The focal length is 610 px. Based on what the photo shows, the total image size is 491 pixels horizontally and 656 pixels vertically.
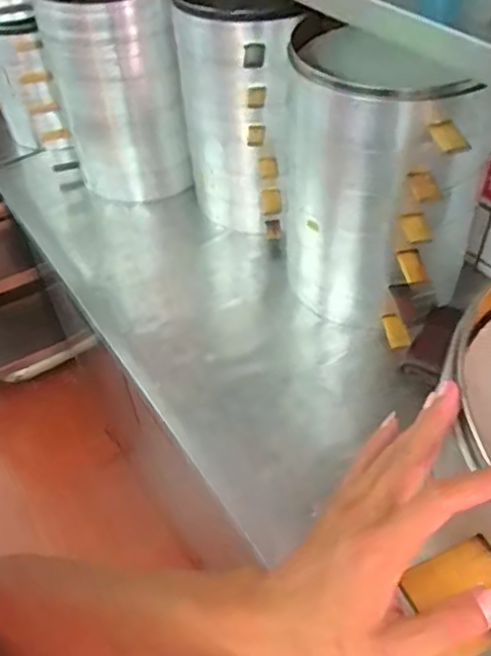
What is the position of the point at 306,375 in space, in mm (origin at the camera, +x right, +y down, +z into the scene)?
(93, 74, 963)

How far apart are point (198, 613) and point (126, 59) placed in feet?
3.218

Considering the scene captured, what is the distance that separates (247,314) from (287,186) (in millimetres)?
229

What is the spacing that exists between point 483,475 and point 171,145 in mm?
1030

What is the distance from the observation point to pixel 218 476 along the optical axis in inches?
34.81

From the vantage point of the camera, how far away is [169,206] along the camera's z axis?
1261 mm

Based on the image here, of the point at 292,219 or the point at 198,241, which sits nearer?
the point at 292,219

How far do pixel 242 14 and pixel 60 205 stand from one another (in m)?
0.621

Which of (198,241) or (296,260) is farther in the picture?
(198,241)

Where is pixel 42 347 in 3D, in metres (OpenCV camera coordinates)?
(-0.629, 0.061, 1.852)

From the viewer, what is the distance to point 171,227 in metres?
1.227

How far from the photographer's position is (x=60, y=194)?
1.332 meters

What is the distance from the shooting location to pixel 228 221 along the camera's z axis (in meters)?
1.202

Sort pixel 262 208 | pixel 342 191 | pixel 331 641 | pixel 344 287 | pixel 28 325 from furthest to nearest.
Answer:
pixel 28 325 → pixel 262 208 → pixel 344 287 → pixel 342 191 → pixel 331 641

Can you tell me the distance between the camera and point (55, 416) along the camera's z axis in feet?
6.292

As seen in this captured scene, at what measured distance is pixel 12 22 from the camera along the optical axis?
46.45 inches

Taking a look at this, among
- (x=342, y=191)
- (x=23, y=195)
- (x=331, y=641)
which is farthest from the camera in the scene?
(x=23, y=195)

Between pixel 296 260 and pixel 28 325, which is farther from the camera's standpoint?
pixel 28 325

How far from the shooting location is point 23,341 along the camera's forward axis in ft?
6.088

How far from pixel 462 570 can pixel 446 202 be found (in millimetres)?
612

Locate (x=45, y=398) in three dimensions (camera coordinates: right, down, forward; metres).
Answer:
(-0.644, 0.226, 1.924)

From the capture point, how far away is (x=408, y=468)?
337 mm

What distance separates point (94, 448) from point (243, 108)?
1248mm
